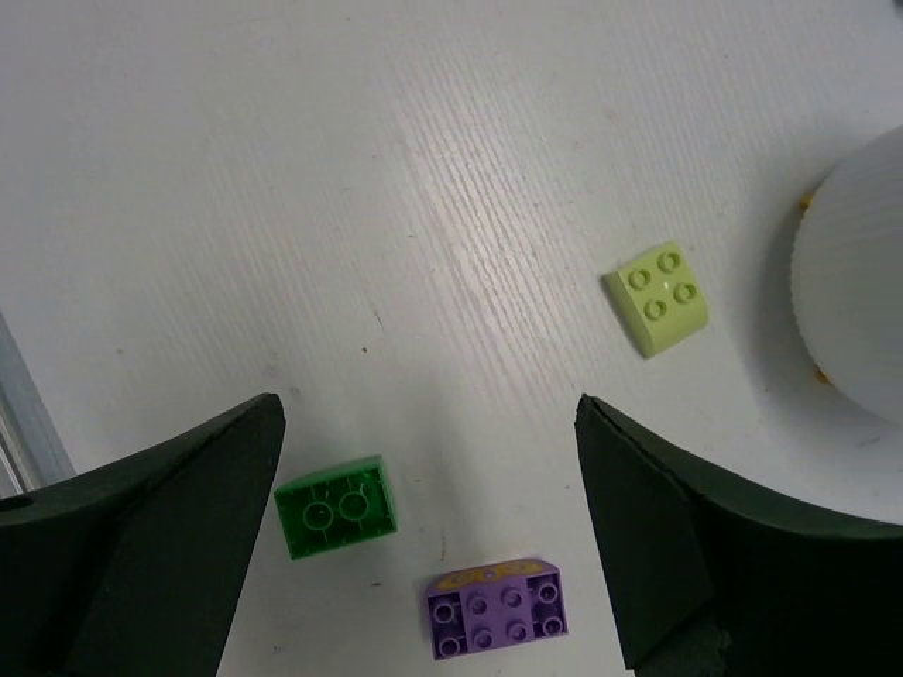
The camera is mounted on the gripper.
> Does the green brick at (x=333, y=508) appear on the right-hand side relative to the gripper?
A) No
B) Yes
A)
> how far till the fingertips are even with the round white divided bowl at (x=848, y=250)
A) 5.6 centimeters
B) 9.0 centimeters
B)
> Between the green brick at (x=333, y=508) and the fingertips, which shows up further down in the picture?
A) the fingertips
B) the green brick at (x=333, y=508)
B)
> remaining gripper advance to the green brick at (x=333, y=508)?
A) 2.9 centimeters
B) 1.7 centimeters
B)
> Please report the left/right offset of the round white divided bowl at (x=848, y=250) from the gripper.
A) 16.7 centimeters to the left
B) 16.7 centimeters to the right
B)
